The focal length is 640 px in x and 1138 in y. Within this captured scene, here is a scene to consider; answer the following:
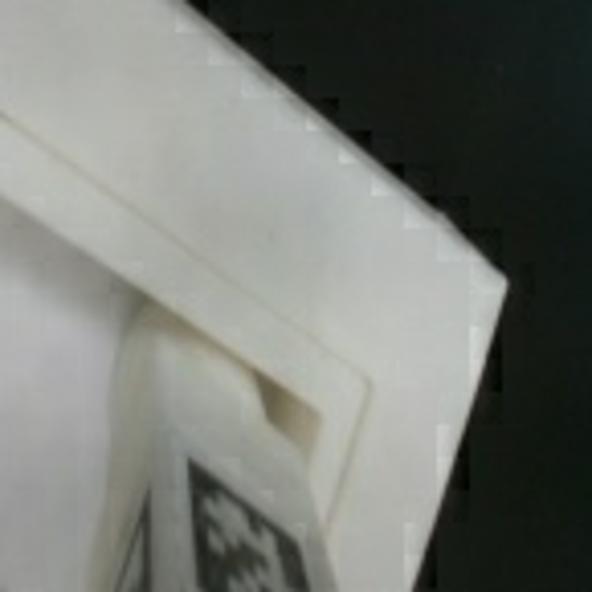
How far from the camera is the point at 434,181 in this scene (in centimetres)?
15.2

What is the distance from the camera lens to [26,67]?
0.332 ft

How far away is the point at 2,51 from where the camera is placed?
0.328ft

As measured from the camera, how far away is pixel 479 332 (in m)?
0.129

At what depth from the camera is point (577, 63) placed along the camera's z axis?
156 millimetres

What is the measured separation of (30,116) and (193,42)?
0.027m

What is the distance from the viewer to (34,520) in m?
0.143

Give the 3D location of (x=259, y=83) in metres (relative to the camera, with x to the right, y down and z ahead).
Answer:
(-0.006, -0.020, 0.110)

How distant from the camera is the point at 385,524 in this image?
0.431 feet

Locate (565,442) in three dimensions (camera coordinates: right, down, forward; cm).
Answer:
(7.0, 2.2, 17.4)

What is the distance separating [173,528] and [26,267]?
0.066 m

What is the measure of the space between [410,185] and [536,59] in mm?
33

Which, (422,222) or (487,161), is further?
(487,161)

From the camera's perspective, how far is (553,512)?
7.00 inches

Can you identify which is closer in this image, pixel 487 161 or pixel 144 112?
pixel 144 112

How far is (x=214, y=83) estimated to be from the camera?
0.108 meters

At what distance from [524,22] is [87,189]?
0.100 m

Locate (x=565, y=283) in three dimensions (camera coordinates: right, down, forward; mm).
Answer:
(66, -2, 166)

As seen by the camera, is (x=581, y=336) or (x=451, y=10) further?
(x=581, y=336)

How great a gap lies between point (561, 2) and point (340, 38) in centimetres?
5.1

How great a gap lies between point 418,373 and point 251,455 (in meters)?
0.036

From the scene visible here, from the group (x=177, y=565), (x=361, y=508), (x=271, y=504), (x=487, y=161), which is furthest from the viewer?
(x=487, y=161)

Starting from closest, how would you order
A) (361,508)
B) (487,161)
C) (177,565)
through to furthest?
(177,565) → (361,508) → (487,161)
